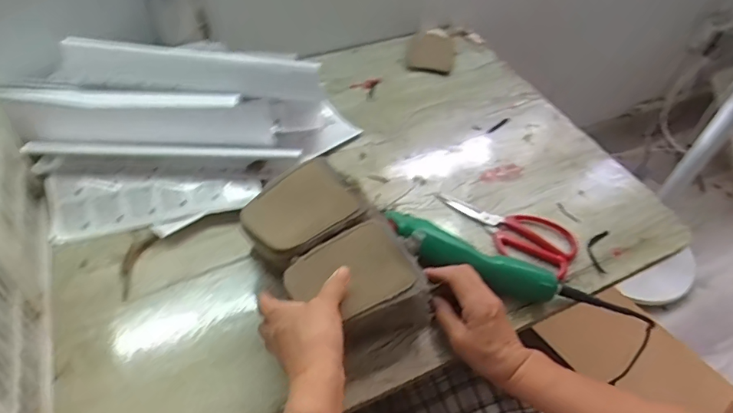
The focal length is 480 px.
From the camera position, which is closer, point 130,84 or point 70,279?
point 70,279

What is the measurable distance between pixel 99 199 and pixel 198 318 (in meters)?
0.214

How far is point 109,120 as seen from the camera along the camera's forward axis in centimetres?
68.6

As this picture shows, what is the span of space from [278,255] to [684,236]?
54.8 centimetres

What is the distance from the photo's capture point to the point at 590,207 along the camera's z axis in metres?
0.685

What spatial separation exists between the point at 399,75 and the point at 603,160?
0.393 metres

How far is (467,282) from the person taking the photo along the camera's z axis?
1.711 feet

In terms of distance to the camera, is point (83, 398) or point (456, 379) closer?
point (83, 398)

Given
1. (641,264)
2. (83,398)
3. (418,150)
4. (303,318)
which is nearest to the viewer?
(303,318)

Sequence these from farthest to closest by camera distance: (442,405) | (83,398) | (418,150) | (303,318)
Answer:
(418,150), (442,405), (83,398), (303,318)

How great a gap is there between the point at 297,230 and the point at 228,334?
0.135 m

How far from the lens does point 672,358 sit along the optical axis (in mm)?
1150

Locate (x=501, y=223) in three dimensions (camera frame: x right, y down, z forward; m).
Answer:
(0.184, 0.022, 0.653)

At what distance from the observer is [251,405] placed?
47.2cm

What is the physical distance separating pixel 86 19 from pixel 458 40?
68.1 cm

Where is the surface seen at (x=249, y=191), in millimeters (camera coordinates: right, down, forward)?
(-154, -20, 633)

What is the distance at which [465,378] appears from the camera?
1.808 feet

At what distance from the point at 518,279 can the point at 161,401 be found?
40.9cm

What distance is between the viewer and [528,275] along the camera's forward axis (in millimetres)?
563

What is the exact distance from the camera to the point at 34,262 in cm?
52.1

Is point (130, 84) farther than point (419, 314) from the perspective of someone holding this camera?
Yes

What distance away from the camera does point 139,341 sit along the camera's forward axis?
0.516 meters

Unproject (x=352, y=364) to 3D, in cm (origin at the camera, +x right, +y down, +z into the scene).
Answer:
(-1.5, 16.6, 50.6)
